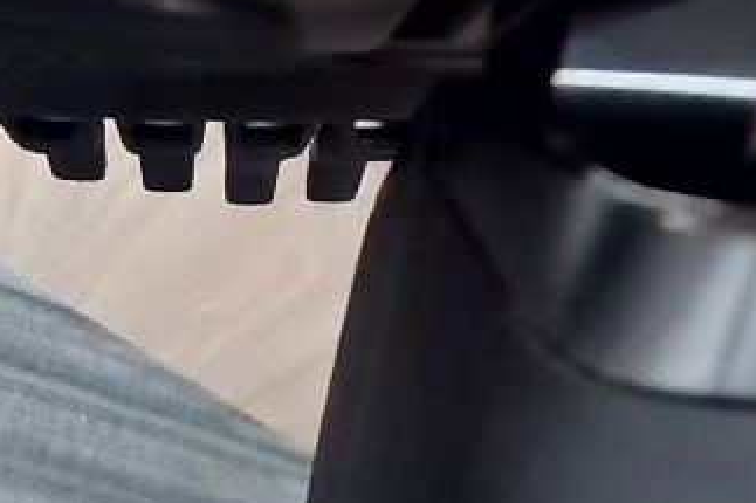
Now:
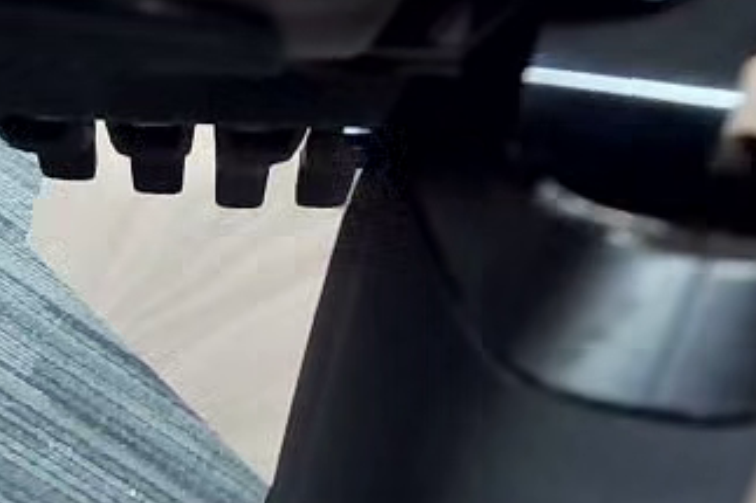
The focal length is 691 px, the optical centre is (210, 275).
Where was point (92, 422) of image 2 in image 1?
[33, 367]
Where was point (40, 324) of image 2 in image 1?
out of view
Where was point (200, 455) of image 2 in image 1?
[133, 373]
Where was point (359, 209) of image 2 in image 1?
on the gripper
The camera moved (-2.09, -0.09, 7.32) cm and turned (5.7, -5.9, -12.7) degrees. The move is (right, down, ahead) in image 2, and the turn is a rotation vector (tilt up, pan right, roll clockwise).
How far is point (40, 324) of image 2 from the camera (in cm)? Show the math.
In image 1: out of view, so can't triangulate
Estimated depth ≈ 53.2 cm
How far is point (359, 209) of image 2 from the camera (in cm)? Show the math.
In image 1: it moves with the camera, so can't triangulate
Estimated depth ≈ 6.0 cm
